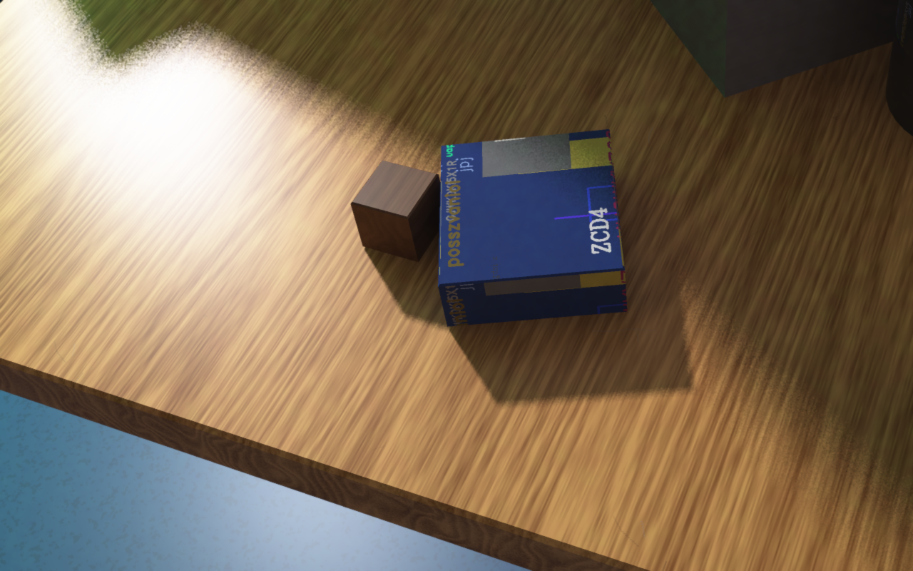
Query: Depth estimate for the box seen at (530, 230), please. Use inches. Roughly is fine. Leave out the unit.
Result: 21
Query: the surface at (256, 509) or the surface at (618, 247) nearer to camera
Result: surface at (618, 247)
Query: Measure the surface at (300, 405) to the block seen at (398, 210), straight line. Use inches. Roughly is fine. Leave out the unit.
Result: 4
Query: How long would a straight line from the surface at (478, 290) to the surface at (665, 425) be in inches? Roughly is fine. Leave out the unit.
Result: 4
